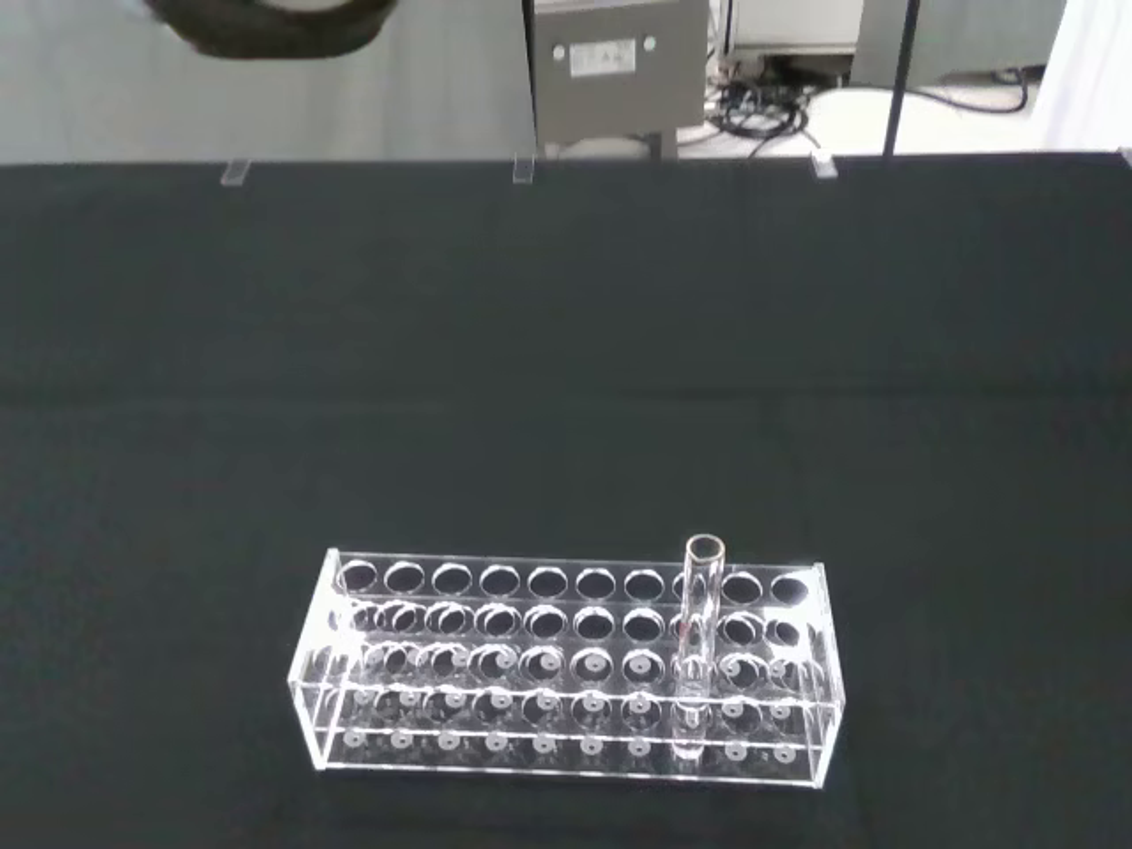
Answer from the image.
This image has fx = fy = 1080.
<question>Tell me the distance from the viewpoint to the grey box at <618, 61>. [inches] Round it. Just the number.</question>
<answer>75</answer>
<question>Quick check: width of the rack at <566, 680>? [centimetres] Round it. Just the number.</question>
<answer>10</answer>
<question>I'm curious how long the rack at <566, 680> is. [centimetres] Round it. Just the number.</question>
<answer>25</answer>
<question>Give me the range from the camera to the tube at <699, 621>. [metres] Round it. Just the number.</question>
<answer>0.47</answer>
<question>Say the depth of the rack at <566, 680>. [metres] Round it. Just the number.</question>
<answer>0.51</answer>
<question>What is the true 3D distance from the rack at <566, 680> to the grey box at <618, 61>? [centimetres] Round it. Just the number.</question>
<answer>159</answer>
